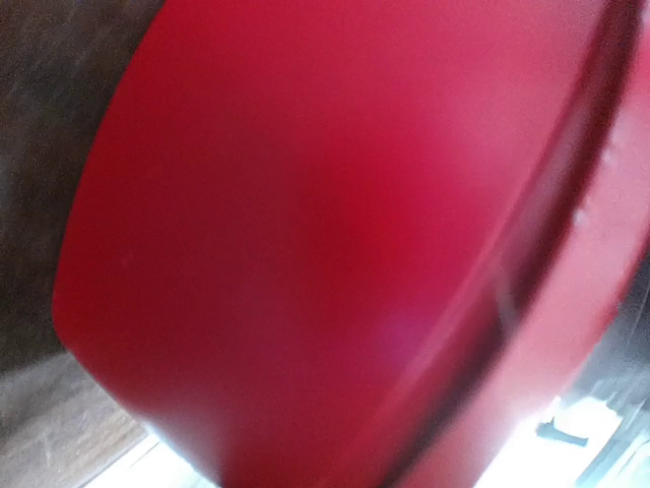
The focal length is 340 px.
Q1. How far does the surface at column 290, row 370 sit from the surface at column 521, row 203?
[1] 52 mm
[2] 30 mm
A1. 2

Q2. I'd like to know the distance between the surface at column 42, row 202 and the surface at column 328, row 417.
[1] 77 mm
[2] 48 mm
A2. 2

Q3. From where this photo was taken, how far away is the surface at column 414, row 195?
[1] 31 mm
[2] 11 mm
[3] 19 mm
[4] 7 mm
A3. 1

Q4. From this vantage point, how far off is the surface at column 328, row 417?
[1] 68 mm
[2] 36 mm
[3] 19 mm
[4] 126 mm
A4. 2

